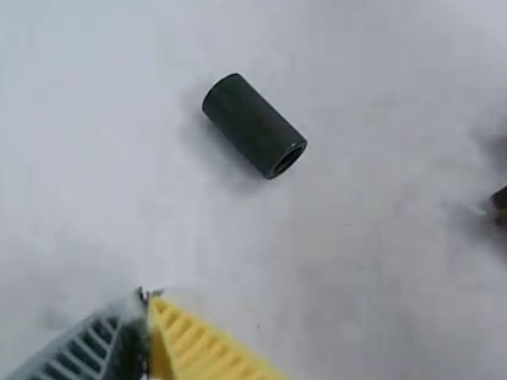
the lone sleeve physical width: 1.8 cm
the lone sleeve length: 3.9 cm
